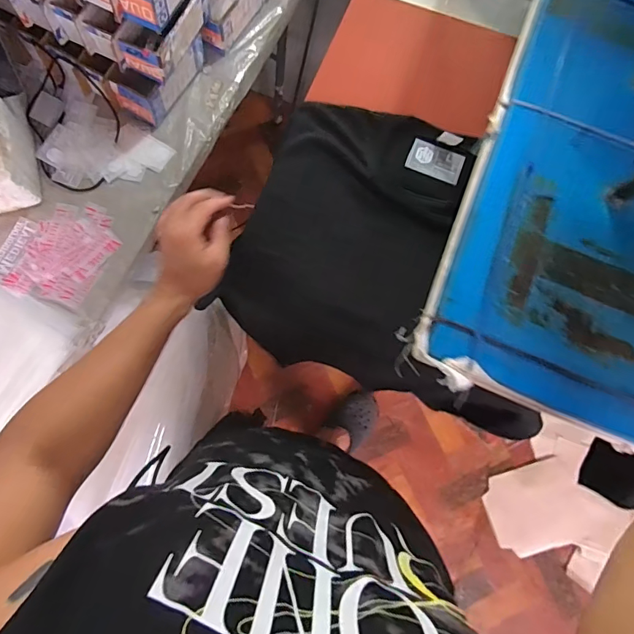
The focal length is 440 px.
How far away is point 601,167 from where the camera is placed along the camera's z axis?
1.527ft

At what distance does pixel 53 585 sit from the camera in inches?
8.25

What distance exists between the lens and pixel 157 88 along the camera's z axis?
62.1 cm

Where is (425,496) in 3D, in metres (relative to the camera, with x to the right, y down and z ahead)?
(0.297, 0.501, 1.390)

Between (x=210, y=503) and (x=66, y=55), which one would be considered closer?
(x=210, y=503)

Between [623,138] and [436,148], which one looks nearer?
[623,138]

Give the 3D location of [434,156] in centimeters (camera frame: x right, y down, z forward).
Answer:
(15.3, -21.7, 58.6)

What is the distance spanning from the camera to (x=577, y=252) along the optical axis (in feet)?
1.501

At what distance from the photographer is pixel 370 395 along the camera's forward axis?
135.6 centimetres

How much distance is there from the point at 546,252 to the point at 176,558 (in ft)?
1.364

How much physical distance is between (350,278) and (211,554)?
18.63 inches

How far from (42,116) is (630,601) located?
2.941 feet

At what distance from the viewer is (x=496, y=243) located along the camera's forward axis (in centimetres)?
45.2

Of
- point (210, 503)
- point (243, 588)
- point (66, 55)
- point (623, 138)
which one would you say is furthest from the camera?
point (66, 55)

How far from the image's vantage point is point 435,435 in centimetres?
140.7

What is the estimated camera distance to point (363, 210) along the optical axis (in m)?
0.621

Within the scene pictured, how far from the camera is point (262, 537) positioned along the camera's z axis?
0.976 ft

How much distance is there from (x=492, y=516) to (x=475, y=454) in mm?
169

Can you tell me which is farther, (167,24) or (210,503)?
(167,24)

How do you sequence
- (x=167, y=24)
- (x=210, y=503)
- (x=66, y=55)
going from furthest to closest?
1. (x=66, y=55)
2. (x=167, y=24)
3. (x=210, y=503)

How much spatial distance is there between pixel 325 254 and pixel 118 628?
1.694 feet

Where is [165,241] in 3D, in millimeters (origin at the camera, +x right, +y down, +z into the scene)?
(-180, -91, 496)

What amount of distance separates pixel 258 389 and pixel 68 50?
970mm
